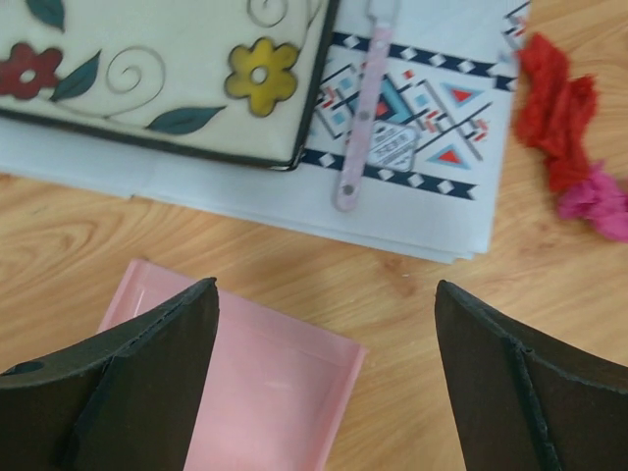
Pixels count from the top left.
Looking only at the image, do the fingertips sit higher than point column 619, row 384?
yes
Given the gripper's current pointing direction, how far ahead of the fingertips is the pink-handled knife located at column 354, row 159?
11.3 cm
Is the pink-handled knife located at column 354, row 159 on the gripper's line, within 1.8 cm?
no
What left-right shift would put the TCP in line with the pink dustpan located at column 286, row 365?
2.4 cm to the left
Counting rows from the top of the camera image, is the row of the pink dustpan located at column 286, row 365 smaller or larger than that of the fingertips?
larger
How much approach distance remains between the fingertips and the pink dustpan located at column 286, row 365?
1.7 cm
